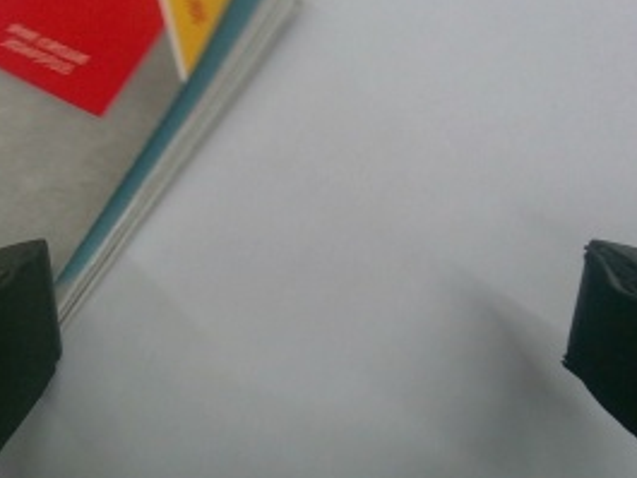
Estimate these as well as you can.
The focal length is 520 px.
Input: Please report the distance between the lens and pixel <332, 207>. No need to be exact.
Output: approximately 11 cm
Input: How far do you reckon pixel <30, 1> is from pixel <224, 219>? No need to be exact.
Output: approximately 7 cm
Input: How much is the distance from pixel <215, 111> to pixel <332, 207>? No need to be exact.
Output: approximately 3 cm
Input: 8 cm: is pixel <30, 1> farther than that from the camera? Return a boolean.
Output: true
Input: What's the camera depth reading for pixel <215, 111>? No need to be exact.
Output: approximately 12 cm
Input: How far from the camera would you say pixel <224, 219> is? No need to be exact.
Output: approximately 11 cm
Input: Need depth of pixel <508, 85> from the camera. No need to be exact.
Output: approximately 13 cm
